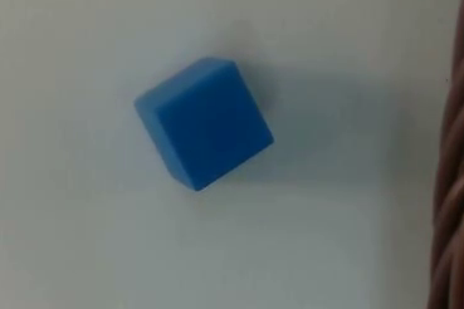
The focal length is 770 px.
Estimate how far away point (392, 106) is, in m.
0.285
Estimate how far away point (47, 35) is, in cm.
24.2
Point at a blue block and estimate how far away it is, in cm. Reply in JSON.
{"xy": [204, 122], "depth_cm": 23.6}
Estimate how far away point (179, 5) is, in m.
0.253
